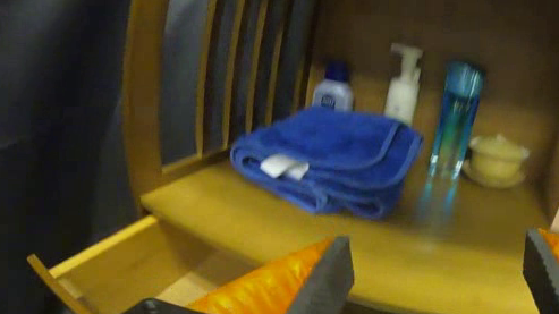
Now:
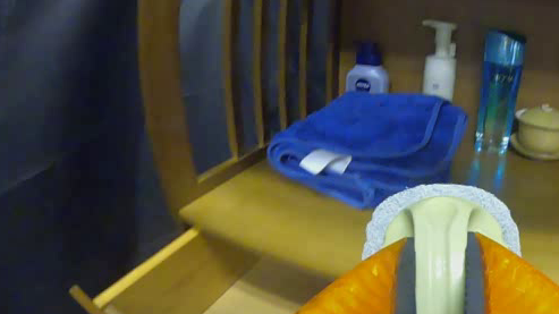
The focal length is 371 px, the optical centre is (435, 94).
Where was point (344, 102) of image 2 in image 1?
[308, 115]
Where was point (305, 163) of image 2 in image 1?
[265, 167]
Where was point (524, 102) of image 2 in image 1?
[479, 131]
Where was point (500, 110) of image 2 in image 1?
[455, 137]
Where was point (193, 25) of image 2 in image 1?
[176, 24]
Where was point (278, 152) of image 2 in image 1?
[240, 154]
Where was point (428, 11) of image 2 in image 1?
[397, 36]
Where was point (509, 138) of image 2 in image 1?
[462, 164]
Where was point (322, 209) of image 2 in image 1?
[277, 209]
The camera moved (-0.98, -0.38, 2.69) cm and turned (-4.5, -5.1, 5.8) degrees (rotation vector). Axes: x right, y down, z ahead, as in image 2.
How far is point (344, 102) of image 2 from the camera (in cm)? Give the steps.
Same point in image 1: (308, 115)
Lens distortion: small
Corrected for the turn = (308, 115) rotated by (4.5, 5.1, -5.8) degrees = (345, 96)
Shift in y = 96 - 102 = -6 px, too small to triangulate
Depth by eye ~ 44.3 cm
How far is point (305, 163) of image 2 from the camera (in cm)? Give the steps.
Same point in image 1: (265, 167)
Lens distortion: too large to triangulate
Depth by eye ~ 32.9 cm
